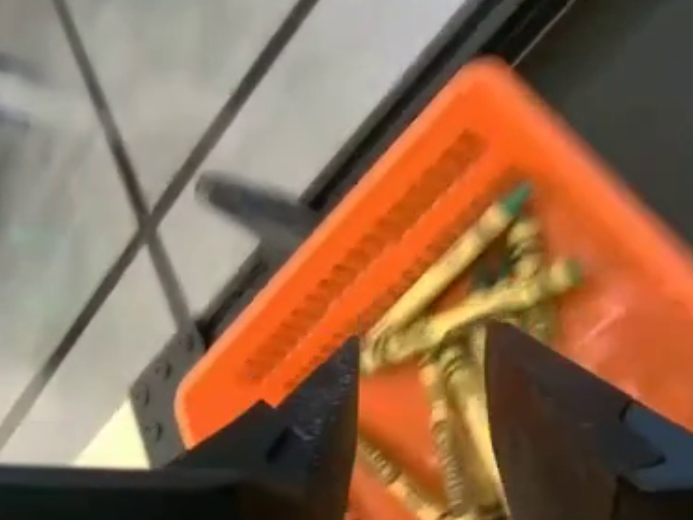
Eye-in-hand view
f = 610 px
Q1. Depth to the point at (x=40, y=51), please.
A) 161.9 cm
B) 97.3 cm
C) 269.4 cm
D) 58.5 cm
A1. C) 269.4 cm

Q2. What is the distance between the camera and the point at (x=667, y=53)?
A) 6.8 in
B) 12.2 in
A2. A) 6.8 in

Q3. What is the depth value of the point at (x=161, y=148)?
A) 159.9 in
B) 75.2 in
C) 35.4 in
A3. B) 75.2 in

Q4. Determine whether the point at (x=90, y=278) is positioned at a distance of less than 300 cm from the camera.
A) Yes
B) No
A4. A) Yes

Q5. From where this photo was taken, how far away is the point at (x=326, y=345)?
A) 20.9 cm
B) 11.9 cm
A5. A) 20.9 cm

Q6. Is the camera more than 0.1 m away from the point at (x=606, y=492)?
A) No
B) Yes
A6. A) No

